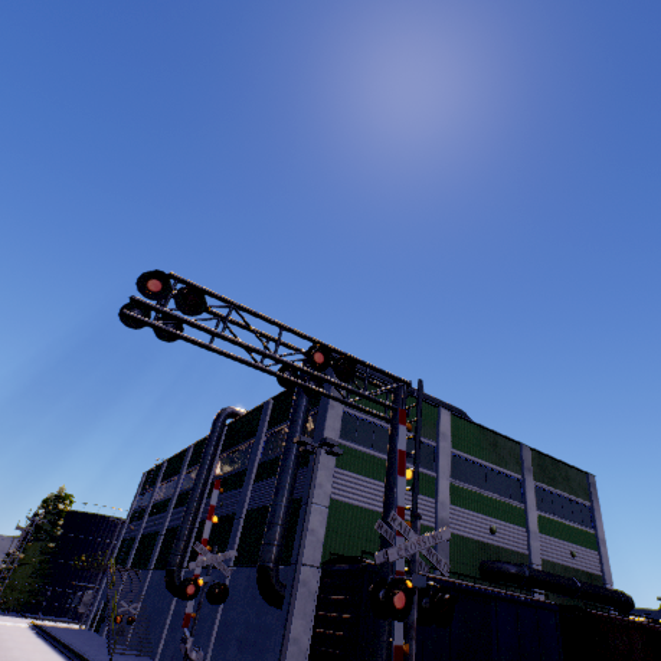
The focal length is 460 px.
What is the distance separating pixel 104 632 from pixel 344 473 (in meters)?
33.1

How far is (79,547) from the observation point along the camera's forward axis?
219 ft

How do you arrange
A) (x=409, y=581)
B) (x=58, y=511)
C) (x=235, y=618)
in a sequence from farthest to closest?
1. (x=58, y=511)
2. (x=235, y=618)
3. (x=409, y=581)

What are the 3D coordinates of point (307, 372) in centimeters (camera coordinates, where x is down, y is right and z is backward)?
(121, -52, -1174)

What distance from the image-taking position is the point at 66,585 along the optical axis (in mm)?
64643

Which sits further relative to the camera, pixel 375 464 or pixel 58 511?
pixel 58 511

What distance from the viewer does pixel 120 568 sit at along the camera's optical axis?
41311 millimetres

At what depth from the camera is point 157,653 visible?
3041 centimetres

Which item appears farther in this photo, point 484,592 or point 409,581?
point 484,592

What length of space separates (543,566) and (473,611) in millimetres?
9780

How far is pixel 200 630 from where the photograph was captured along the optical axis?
26955mm

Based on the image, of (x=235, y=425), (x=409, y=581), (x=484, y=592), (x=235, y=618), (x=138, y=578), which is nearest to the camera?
(x=409, y=581)

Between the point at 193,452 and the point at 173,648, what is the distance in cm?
1631

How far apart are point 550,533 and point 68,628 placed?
44.6m

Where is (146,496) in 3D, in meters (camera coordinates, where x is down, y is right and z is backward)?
(18.34, -19.39, -52.08)

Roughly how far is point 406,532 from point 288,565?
13279 mm

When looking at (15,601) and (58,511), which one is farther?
(58,511)

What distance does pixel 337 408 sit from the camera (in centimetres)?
2481

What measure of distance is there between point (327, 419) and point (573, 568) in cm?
2099

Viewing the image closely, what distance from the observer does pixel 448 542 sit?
2543 cm

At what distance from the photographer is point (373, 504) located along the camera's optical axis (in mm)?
24008

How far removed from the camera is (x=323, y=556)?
21.6 m

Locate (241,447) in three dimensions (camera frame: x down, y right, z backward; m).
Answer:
(8.65, -6.09, -33.58)
